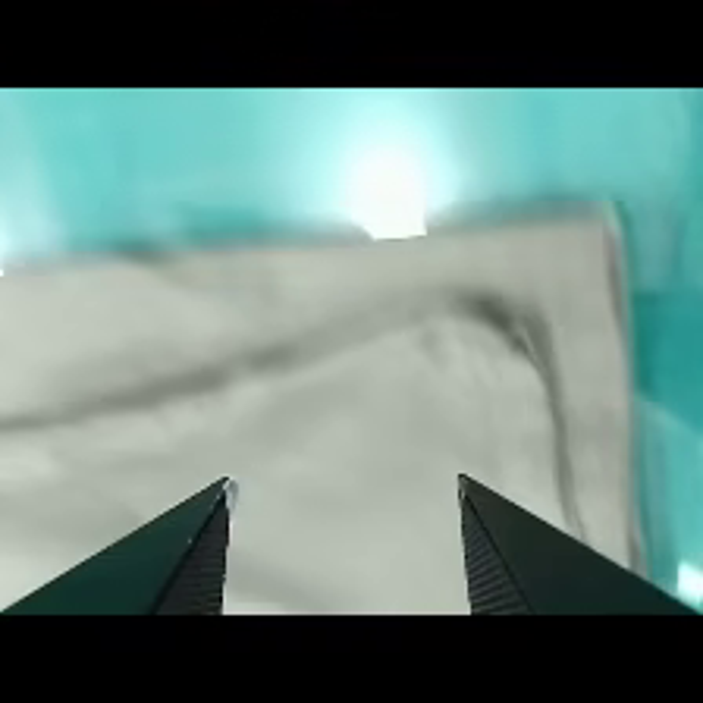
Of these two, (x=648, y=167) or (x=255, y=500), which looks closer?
(x=648, y=167)

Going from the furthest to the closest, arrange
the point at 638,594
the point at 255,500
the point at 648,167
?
the point at 255,500
the point at 648,167
the point at 638,594

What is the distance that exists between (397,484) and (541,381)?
0.213 ft

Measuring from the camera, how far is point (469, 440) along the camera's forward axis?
25.2 centimetres

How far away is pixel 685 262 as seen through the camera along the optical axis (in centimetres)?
21.2

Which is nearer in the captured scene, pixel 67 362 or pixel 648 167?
pixel 648 167

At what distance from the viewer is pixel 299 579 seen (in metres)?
0.298

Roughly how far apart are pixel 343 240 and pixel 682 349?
11.3 centimetres

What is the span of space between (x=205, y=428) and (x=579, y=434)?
14.4 centimetres

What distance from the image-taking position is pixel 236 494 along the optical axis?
300mm

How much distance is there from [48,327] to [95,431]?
0.050m

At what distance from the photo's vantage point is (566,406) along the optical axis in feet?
0.777

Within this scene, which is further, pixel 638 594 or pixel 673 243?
pixel 673 243

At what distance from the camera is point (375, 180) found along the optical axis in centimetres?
24.4

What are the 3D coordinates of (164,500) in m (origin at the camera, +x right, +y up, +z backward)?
(-0.062, -0.049, -0.318)

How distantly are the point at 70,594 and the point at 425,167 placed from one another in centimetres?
18.2

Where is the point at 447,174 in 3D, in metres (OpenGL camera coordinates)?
(0.046, 0.071, -0.234)

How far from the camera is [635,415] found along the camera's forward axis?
0.229m

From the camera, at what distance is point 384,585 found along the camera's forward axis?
0.923 feet

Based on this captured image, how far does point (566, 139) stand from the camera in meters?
0.217

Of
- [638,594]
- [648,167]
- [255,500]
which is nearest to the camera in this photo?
[638,594]

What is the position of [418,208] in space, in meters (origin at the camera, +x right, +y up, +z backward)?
(0.038, 0.061, -0.240)

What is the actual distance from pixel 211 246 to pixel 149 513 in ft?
0.415
